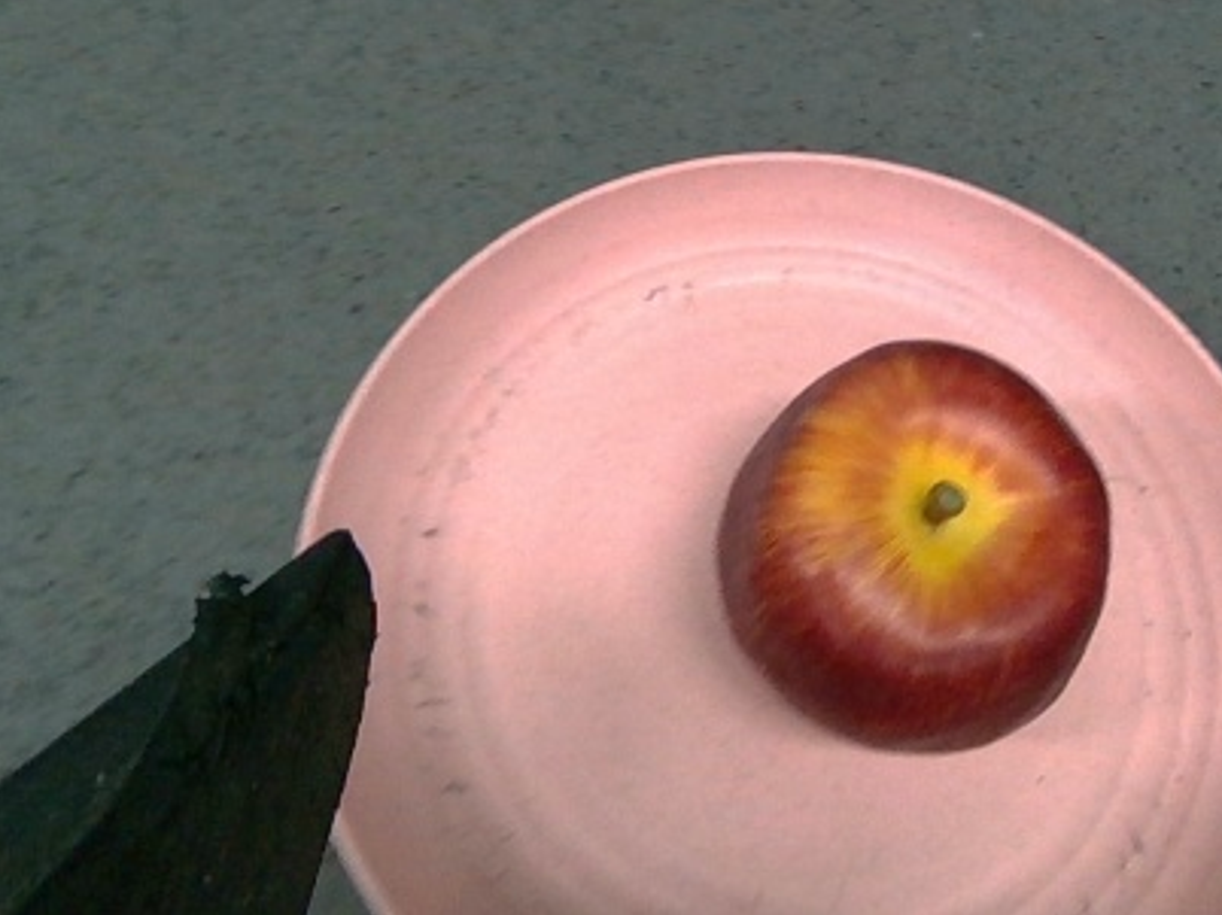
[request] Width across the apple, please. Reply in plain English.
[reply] I'd estimate 2.9 inches.
